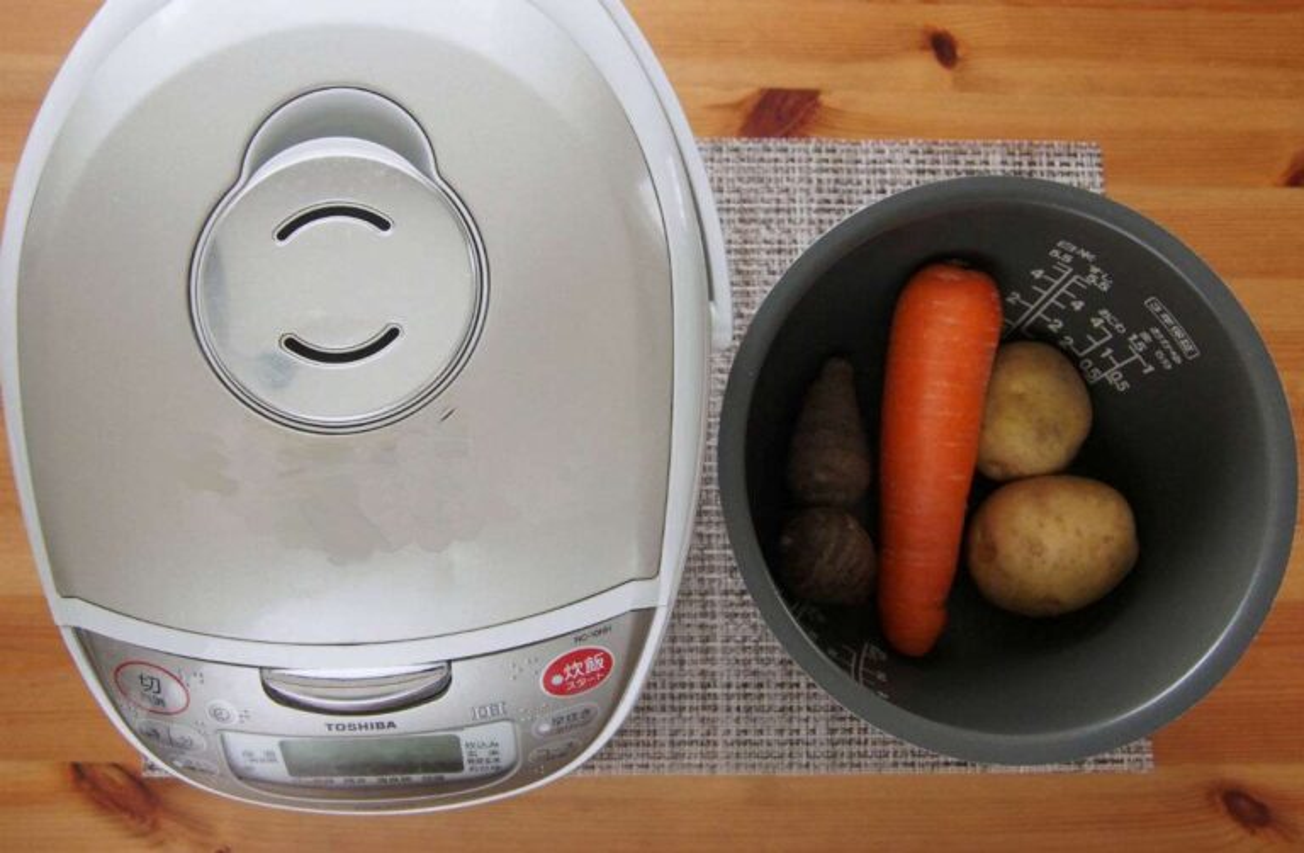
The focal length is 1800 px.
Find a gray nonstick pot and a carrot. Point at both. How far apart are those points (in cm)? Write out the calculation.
Gray nonstick pot: at (1136, 444), depth ~ 81.7 cm
Carrot: at (929, 444), depth ~ 80.2 cm
Difference in the image plane ~ 9.7 cm
Depth difference = 81.7 - 80.2 = 1.5 cm
Straight-line distance = sqrt(difference in the image plane**2 + depth difference**2) = sqrt(9.7**2 + 1.5**2) = 9.8 cm
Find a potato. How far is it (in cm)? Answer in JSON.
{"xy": [1051, 544], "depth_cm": 79.1}
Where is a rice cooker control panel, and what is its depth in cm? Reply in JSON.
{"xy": [374, 717], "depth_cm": 65.9}
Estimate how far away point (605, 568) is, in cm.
66.0
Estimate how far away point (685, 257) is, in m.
0.663
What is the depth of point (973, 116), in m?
0.907
